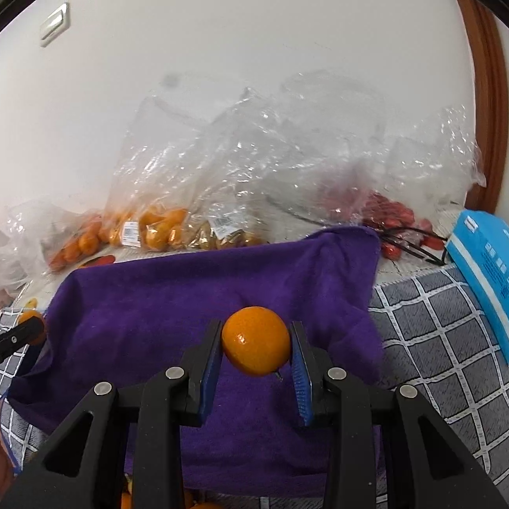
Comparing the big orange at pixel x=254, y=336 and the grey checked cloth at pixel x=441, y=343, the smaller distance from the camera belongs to the big orange.
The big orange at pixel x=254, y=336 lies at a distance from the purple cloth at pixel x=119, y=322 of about 199mm.
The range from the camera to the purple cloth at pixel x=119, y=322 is 228mm.
